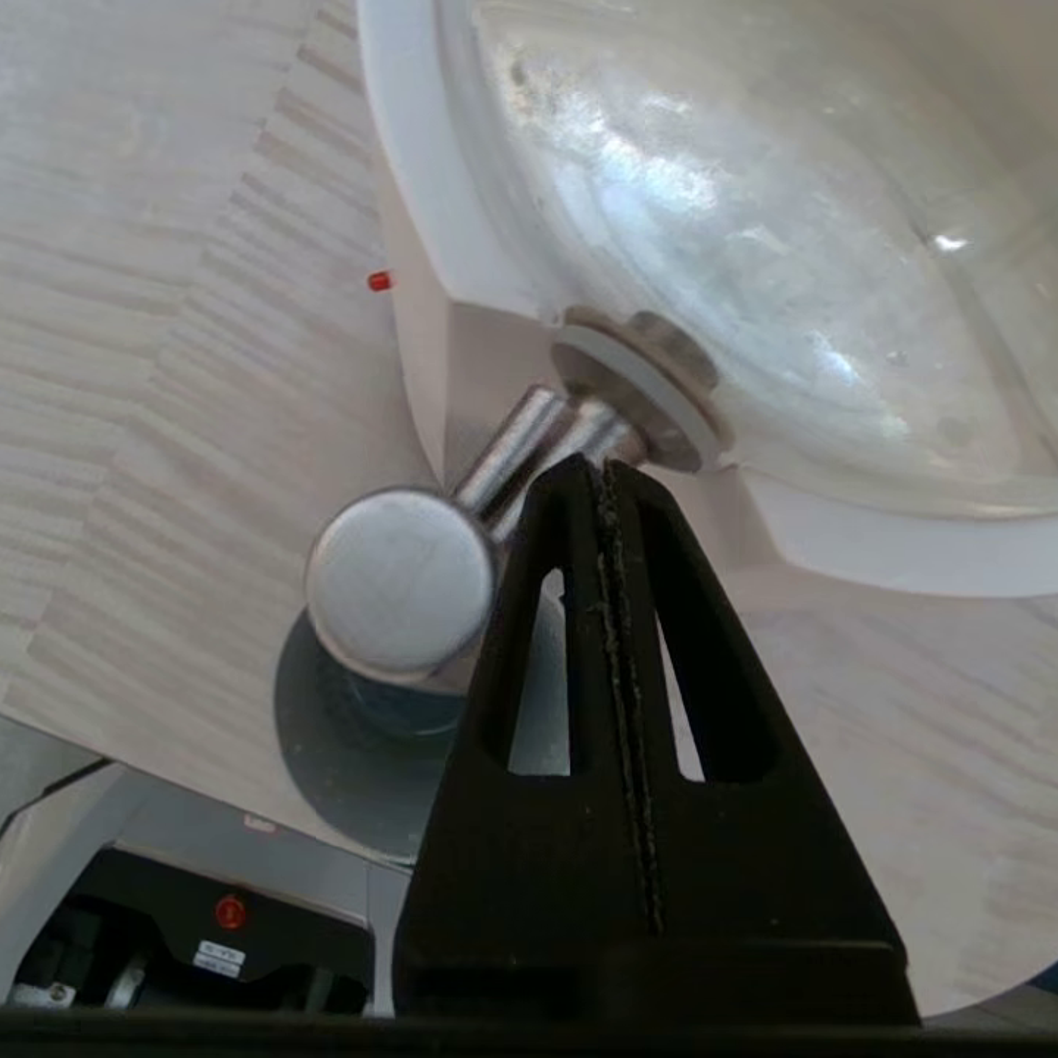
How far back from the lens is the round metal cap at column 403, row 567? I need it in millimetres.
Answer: 108 millimetres
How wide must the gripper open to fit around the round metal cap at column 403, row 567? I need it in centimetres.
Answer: 2.1 centimetres
